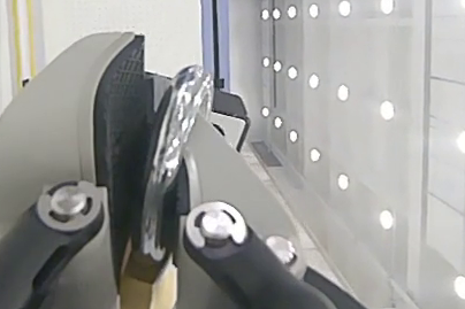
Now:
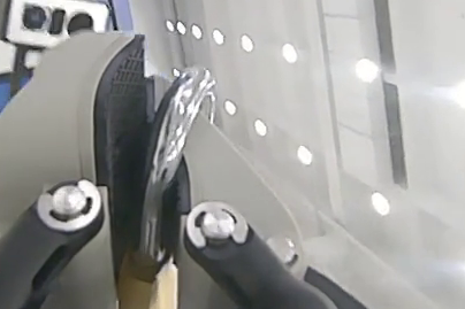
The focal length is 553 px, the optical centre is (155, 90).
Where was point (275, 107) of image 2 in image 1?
[363, 163]
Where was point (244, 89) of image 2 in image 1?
[332, 138]
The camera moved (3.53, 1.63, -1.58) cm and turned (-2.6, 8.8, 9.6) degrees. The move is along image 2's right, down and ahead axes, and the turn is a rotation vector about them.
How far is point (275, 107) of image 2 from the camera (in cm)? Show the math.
Match in image 1: (363, 163)
Lens distortion: small
Without the rotation = (363, 163) rotated by (2.6, -8.8, -9.6) degrees = (277, 108)
Disparity in x = 277 - 275 = 2 px, too small to triangulate
Depth ≈ 712.2 cm
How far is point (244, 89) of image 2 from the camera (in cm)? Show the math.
Match in image 1: (332, 138)
Lens distortion: small
Without the rotation = (332, 138) rotated by (2.6, -8.8, -9.6) degrees = (245, 90)
Disparity in x = 245 - 244 = 1 px, too small to triangulate
Depth ≈ 762.2 cm
